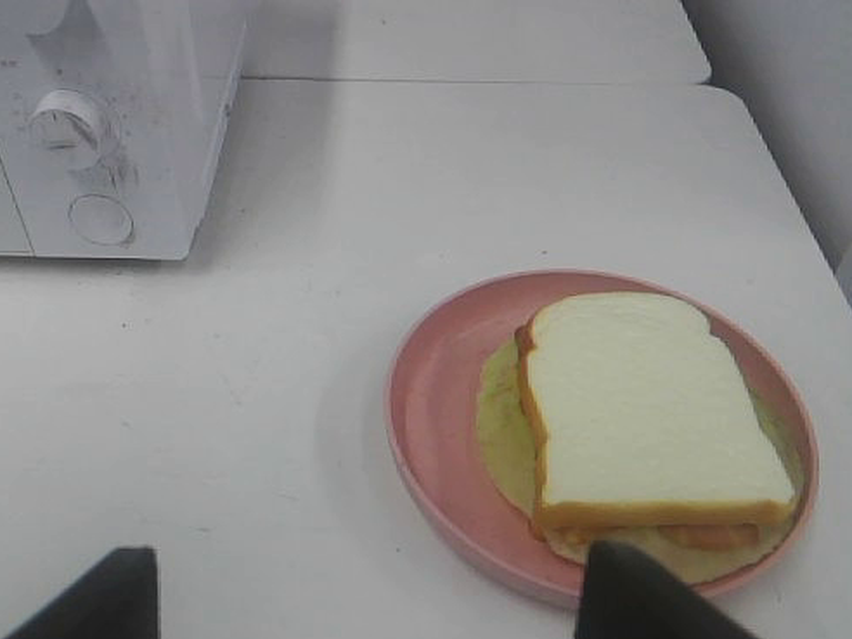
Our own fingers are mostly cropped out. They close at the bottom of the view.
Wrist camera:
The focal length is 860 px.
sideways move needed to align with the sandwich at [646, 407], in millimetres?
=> Something like 136 millimetres right.
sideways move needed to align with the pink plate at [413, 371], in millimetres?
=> Something like 31 millimetres right.
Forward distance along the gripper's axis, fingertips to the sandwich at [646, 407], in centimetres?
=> Approx. 27.1 centimetres.
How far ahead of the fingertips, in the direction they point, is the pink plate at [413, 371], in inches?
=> Roughly 13.1 inches.
